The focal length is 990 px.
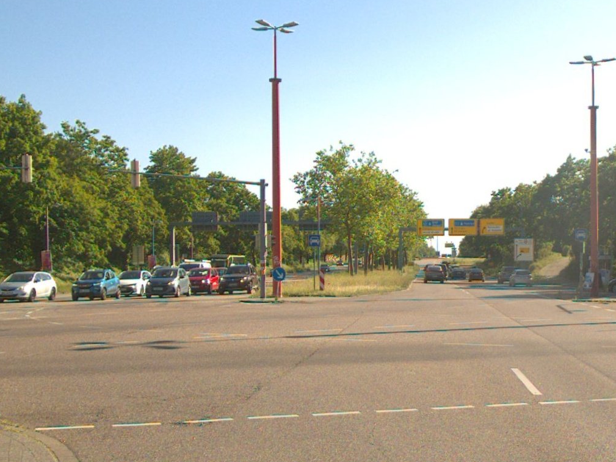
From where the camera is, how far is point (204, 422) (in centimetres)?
1026

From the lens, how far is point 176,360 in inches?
654

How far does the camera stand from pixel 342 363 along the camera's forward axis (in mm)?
15937

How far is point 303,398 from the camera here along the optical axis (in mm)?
11840

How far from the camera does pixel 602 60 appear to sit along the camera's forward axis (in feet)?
176

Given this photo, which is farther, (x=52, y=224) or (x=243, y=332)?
(x=52, y=224)

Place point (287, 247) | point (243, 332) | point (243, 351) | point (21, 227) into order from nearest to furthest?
point (243, 351) → point (243, 332) → point (287, 247) → point (21, 227)

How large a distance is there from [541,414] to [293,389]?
3482 mm

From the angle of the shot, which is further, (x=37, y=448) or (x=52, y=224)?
(x=52, y=224)

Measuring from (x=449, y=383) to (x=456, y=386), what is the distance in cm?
36

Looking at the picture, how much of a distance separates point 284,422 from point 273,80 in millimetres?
39424

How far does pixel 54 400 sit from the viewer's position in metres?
12.0

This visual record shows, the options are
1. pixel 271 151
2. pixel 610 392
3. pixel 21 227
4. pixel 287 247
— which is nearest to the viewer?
pixel 610 392

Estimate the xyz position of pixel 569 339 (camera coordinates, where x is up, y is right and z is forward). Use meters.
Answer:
(-2.25, 5.71, 21.06)

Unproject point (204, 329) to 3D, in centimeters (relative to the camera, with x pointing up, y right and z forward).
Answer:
(-233, -253, 2476)

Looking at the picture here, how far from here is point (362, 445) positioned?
882 centimetres

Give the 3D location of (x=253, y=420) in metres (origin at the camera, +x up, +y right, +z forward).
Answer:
(-1.87, -0.56, 10.29)

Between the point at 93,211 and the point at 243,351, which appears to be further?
the point at 93,211

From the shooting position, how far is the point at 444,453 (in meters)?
8.45

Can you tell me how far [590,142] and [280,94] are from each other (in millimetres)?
17806

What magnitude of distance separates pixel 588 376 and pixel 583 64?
142ft

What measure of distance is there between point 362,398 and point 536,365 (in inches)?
181

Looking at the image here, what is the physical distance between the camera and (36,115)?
72.4m
